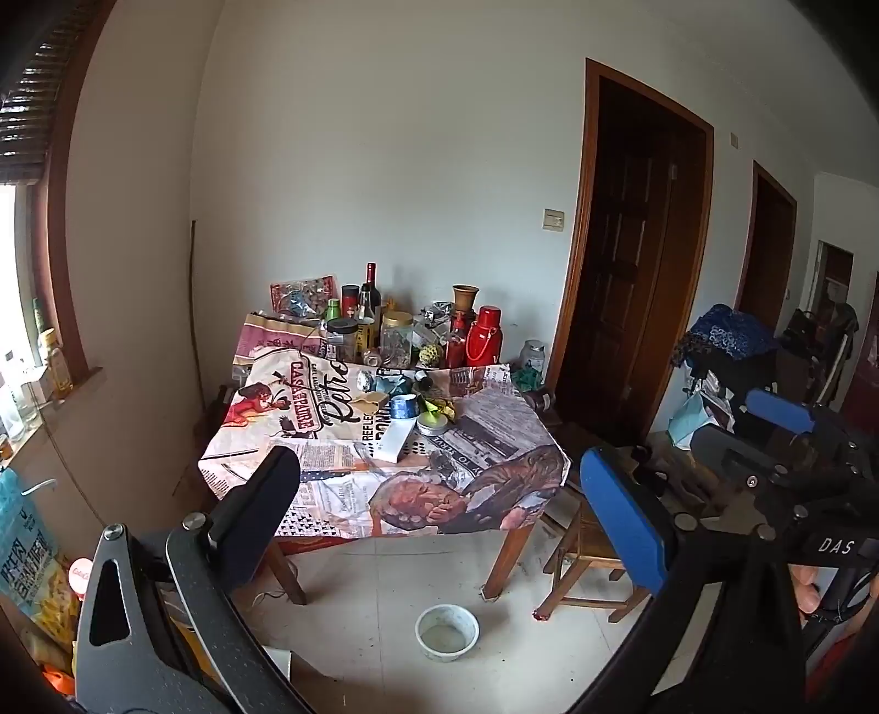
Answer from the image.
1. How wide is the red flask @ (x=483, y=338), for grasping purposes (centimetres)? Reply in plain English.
To fit around the red flask @ (x=483, y=338), the fingers should spread 11 centimetres.
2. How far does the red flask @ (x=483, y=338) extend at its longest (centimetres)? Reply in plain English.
Based on the photo, the length of the red flask @ (x=483, y=338) is estimated at 18 centimetres.
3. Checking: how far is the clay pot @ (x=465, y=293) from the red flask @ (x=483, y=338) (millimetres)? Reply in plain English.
From the clay pot @ (x=465, y=293) to the red flask @ (x=483, y=338) it is 161 millimetres.
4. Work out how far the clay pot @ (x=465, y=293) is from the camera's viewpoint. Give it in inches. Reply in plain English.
The estimated depth of the clay pot @ (x=465, y=293) from the camera is 41 inches.
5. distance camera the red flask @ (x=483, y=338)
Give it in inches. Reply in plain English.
In this image, the depth of the red flask @ (x=483, y=338) is roughly 39 inches.
